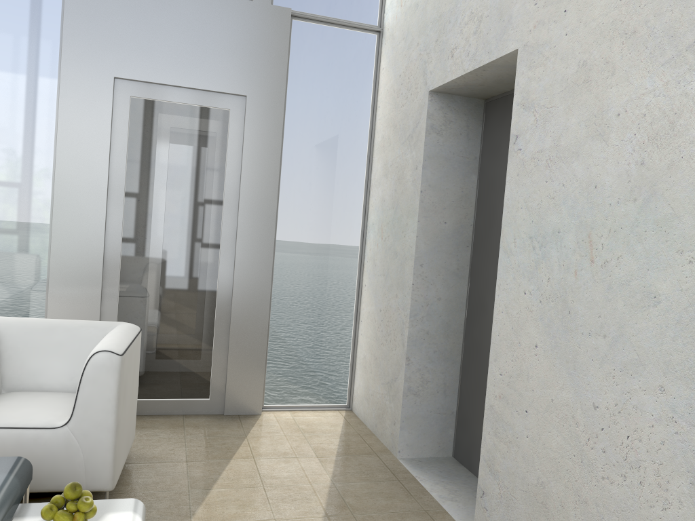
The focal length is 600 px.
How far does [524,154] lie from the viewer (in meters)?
2.41

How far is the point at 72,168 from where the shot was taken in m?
3.62

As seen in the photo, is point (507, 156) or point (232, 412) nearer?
point (507, 156)

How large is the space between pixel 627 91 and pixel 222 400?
3085 millimetres

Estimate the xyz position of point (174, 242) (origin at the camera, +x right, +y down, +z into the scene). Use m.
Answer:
(-1.11, -0.12, 3.85)

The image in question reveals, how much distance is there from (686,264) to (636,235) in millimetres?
205

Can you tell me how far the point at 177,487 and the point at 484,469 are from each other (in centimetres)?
145

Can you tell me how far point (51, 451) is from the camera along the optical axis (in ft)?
8.28

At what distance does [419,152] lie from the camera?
11.3 ft

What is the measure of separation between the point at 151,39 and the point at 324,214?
5.11 ft

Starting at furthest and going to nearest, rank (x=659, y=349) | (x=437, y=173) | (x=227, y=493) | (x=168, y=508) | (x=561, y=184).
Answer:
(x=437, y=173)
(x=227, y=493)
(x=168, y=508)
(x=561, y=184)
(x=659, y=349)

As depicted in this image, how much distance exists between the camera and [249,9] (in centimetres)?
385

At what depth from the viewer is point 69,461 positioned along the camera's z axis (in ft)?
8.33

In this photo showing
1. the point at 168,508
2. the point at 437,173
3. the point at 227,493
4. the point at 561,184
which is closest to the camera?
the point at 561,184

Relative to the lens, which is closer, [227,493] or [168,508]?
[168,508]

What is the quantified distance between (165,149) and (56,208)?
74cm

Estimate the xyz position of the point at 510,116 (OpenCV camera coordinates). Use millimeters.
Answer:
(864, -763, 3185)

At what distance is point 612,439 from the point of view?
6.08 feet

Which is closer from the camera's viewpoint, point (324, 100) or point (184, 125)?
point (184, 125)

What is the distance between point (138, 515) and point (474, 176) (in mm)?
2446

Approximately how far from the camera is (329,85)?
415 cm

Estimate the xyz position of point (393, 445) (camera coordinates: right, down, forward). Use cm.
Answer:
(27, 108, 353)

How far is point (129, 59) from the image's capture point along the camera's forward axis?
12.0 feet
